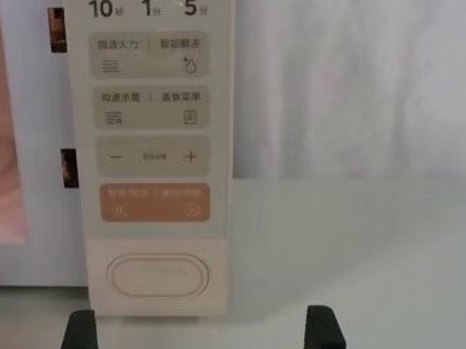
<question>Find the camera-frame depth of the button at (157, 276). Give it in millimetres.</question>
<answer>296 millimetres</answer>
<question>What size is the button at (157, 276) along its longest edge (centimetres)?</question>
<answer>5.7 centimetres</answer>
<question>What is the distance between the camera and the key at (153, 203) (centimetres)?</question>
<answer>28.0 centimetres</answer>
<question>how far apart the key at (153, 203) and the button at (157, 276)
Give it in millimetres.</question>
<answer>45 millimetres</answer>
